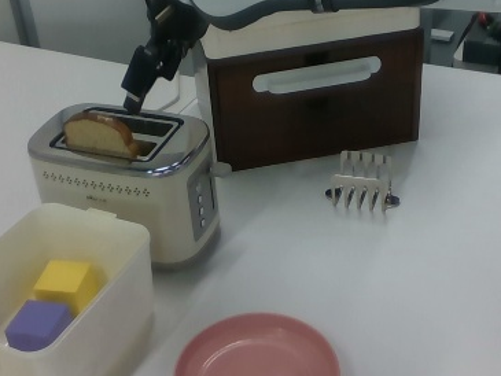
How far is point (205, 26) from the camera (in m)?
0.962
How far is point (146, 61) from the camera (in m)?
0.946
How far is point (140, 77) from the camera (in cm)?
95.7
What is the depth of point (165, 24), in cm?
94.6
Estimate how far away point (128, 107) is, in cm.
101.2
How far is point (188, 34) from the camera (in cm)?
95.4
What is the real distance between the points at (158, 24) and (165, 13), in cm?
1.8
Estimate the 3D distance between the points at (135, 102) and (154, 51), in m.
0.078
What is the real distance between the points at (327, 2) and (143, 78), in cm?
29.7
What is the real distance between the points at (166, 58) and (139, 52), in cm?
4.9
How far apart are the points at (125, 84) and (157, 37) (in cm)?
6.5
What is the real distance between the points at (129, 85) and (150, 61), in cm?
4.7
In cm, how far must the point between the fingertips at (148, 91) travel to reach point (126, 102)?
5.8
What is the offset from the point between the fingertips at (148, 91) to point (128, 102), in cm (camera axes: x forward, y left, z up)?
-5.2, 2.0, -1.7
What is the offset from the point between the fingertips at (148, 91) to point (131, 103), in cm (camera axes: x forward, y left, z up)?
-5.3, 1.6, -1.8
